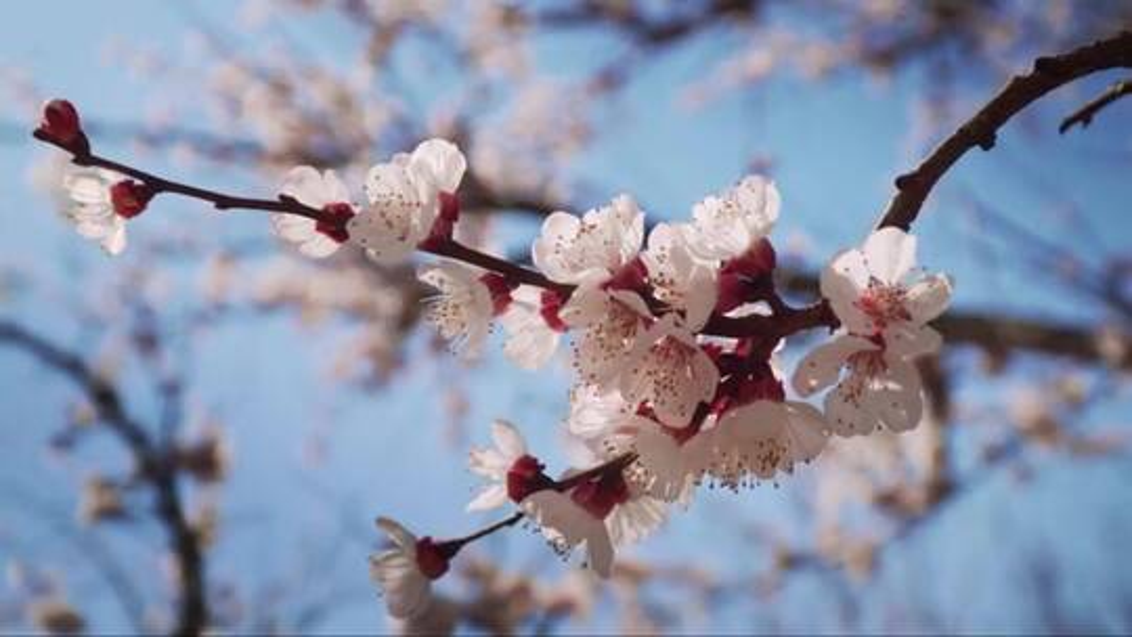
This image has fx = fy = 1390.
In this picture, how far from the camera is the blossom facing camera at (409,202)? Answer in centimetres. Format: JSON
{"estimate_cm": 26.0}

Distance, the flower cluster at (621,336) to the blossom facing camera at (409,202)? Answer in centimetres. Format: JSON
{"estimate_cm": 4.9}

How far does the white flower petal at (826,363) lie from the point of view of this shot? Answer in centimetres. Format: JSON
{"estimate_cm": 24.6}

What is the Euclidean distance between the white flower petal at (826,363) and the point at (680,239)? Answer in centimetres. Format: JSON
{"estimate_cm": 3.4}

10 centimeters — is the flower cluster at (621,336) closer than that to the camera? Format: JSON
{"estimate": false}

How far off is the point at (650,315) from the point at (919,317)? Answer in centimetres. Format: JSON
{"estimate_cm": 4.9}

